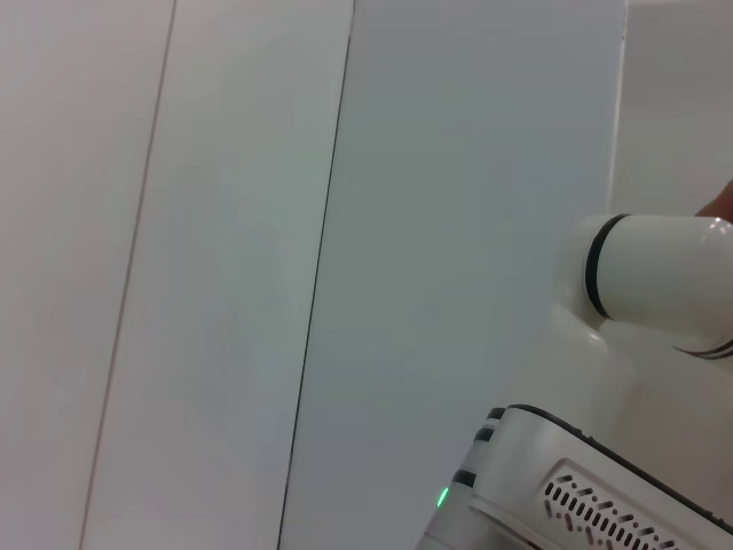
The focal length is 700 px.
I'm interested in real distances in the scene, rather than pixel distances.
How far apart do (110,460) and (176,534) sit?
0.497 feet

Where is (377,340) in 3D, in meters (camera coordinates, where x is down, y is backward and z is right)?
(0.088, -0.975, 0.026)

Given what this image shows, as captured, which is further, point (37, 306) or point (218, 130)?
point (218, 130)

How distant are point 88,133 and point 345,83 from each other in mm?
545

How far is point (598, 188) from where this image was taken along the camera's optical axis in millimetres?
935

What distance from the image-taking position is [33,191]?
52.5cm

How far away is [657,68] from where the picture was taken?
2.01m

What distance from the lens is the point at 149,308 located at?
26.13 inches

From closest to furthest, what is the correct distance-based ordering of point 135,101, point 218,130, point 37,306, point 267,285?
1. point 37,306
2. point 135,101
3. point 218,130
4. point 267,285

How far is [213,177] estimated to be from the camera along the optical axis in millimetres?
752

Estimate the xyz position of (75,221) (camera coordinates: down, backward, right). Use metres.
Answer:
(-0.046, -0.566, -0.228)

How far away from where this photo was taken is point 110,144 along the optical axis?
1.967 feet

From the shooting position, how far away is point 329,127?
102.1cm

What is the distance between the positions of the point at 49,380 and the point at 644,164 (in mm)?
1821

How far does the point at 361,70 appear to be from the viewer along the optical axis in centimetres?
104.6

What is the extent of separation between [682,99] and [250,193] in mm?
1608

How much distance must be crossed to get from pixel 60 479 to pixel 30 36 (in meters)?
0.34

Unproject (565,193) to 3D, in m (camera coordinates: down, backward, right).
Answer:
(-0.115, -0.944, 0.278)

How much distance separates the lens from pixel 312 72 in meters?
0.96

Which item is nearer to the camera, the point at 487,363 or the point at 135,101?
the point at 135,101

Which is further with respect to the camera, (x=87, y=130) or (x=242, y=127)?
(x=242, y=127)

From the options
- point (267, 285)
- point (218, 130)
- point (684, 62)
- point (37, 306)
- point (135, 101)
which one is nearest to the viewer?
point (37, 306)

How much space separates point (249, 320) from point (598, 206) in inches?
18.95
